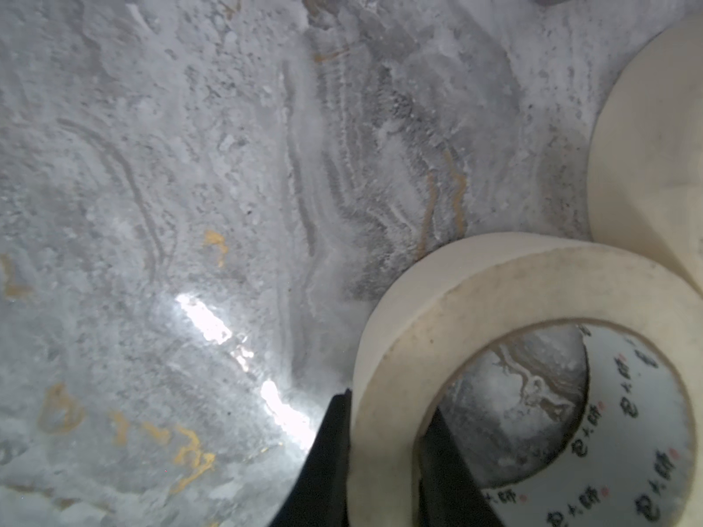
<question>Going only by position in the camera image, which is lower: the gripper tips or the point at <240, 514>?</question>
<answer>the point at <240, 514></answer>
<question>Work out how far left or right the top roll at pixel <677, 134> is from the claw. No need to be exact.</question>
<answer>right by 8 cm</answer>
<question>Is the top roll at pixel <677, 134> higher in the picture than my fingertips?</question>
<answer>yes</answer>
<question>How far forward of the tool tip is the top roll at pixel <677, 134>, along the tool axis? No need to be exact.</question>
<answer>around 2 cm</answer>
